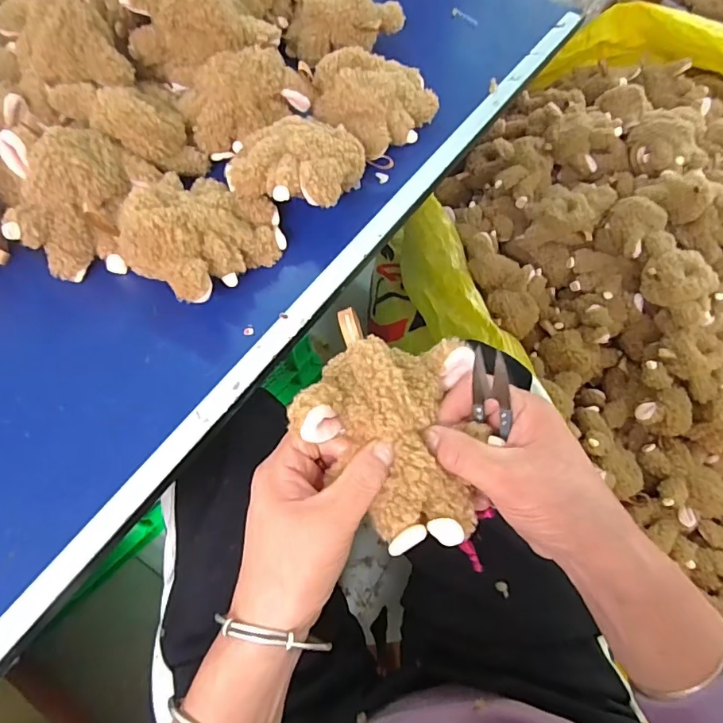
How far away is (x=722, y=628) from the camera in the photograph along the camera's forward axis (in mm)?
266

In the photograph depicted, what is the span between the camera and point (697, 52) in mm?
883

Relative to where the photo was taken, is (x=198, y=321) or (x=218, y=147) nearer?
(x=198, y=321)

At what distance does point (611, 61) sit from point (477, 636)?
1.115m

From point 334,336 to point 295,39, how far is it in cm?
55.5

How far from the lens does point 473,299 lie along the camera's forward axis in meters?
0.714

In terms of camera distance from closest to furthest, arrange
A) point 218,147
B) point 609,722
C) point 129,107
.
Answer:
1. point 609,722
2. point 129,107
3. point 218,147

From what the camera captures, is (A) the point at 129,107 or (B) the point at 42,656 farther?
(B) the point at 42,656

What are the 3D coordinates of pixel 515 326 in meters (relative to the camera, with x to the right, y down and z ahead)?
(0.223, -0.050, 0.715)

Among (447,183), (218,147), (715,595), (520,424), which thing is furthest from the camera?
(447,183)

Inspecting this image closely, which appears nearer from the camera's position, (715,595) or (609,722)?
(609,722)

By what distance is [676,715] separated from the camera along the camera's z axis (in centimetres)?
26.8

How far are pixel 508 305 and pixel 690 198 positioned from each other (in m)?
0.290

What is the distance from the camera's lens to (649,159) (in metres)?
0.760

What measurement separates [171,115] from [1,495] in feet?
1.098

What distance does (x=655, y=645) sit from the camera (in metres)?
0.260

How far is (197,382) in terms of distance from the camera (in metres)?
0.382

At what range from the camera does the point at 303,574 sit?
252 millimetres

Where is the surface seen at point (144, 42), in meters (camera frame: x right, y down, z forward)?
(-0.200, -0.295, 0.456)

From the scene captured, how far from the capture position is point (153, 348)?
0.395 m

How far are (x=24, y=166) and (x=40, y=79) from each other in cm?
10.1

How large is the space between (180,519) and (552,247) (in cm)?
63.2

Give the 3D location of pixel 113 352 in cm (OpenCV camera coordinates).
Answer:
(-19.8, -0.7, 39.4)
